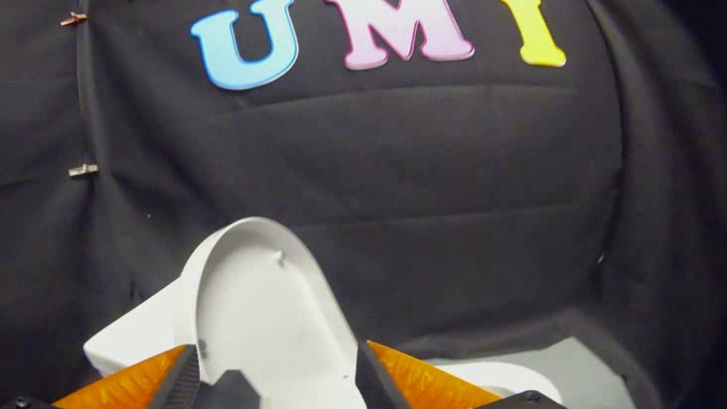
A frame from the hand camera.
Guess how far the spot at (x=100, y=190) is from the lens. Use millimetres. About 866 mm.
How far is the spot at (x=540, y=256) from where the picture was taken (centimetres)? About 82.4 cm.
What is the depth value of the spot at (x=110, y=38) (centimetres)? About 78.5 cm.
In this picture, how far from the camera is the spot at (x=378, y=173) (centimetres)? About 80.9 cm.
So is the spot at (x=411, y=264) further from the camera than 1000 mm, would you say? No.
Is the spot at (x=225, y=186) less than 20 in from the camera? No.
